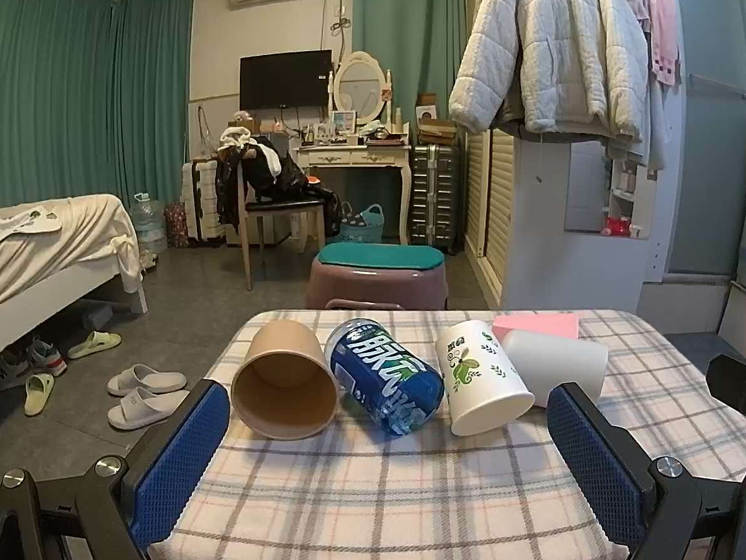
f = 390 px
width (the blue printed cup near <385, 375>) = 6 centimetres.
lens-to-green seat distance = 87 centimetres.
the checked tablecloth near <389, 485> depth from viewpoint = 26 centimetres.
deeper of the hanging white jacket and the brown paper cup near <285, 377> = The hanging white jacket.
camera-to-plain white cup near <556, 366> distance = 30 centimetres.
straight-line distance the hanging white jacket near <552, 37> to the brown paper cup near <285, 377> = 114 centimetres.
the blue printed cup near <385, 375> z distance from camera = 29 centimetres.
